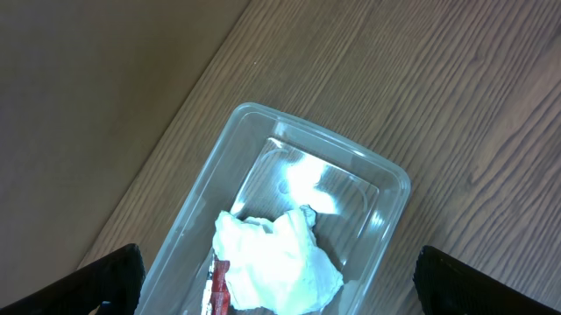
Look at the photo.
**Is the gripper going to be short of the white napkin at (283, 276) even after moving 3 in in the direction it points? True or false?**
true

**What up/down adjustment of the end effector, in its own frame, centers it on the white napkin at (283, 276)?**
down: 7.1 in

